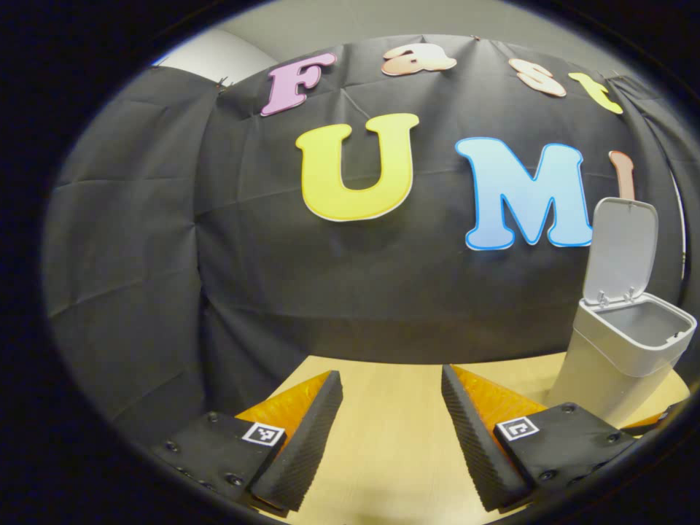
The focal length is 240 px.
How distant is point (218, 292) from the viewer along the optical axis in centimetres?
83.9

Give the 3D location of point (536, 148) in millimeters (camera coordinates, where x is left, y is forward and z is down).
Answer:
(-439, 370, -333)

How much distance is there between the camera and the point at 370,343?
0.645 m

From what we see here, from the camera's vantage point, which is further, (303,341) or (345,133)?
(303,341)

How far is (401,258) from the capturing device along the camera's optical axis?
566mm

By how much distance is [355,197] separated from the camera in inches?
22.80

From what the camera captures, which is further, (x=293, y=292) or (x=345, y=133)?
(x=293, y=292)

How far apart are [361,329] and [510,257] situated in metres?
0.460

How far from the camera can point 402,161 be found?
51.9 cm

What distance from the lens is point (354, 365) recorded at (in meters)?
0.663

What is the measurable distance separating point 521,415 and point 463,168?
56.2 centimetres

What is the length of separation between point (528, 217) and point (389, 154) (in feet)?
1.274

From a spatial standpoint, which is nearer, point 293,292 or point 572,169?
point 572,169

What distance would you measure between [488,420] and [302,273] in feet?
2.114

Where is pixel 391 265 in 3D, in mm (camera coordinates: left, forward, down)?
(-105, 579, 9)

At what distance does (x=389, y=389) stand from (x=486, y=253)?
18.45 inches

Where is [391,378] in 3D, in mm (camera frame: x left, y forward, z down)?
(-104, 573, 368)

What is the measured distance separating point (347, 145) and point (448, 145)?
10.77 inches

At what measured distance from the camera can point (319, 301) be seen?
0.677 meters

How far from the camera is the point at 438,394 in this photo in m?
0.468

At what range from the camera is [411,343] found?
59.4 cm
